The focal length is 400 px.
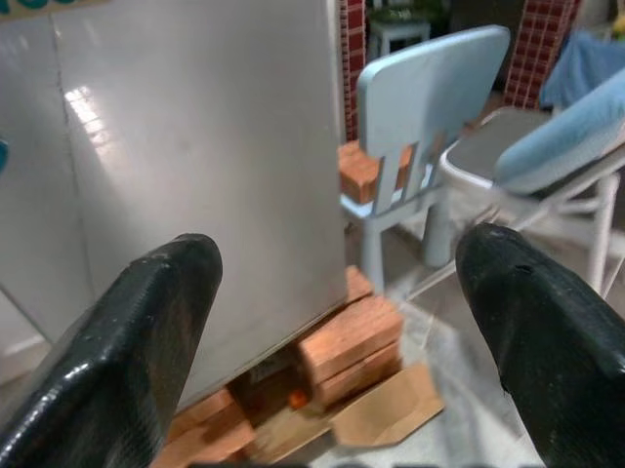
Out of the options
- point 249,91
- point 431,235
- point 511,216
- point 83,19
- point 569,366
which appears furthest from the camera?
point 431,235

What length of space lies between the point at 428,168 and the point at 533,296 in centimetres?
91.3

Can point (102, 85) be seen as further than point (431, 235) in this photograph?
No

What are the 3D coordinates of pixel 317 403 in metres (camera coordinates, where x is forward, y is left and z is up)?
(0.847, -0.008, -0.363)

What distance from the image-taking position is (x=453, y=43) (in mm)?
734

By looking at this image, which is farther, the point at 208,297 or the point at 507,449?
the point at 507,449

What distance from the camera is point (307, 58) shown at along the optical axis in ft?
1.664

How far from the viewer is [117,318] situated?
62mm

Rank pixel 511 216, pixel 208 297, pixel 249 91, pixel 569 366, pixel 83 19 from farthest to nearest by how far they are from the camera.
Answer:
pixel 511 216
pixel 249 91
pixel 83 19
pixel 208 297
pixel 569 366

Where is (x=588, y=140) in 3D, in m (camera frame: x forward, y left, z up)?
(0.557, -0.385, 0.130)

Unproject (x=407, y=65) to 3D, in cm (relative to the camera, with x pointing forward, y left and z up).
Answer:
(68.9, -16.2, 29.0)

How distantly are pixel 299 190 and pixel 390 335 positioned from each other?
0.398 metres

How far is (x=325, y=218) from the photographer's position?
0.675 m

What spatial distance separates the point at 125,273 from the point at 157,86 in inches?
15.42

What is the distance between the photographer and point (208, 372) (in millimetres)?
683

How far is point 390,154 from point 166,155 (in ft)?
1.576

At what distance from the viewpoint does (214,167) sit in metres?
0.495

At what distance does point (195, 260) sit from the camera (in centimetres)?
8.4

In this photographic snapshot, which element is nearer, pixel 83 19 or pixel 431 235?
pixel 83 19

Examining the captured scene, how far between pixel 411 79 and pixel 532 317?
28.31 inches

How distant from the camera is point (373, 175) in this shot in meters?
0.918

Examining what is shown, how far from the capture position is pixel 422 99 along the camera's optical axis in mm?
762

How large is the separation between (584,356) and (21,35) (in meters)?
0.432
